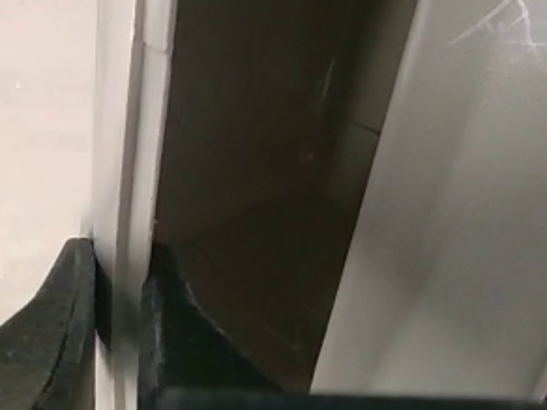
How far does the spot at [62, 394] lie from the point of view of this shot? 7.4 cm
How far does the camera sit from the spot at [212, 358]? 8.7 cm
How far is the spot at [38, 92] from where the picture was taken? 16.2 cm
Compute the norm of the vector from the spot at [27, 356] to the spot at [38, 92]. 9.3 cm
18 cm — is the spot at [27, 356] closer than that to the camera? yes
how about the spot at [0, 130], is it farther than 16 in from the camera no
